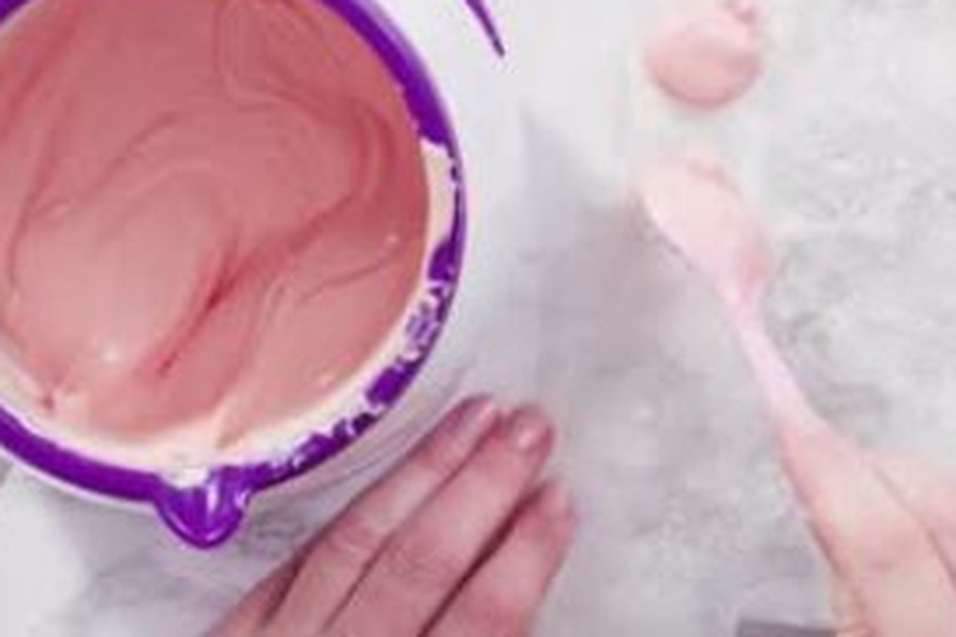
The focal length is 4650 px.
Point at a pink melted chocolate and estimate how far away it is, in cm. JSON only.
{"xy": [183, 201], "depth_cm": 118.7}
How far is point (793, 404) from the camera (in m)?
1.211
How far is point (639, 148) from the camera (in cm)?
123.9
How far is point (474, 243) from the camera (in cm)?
113.8
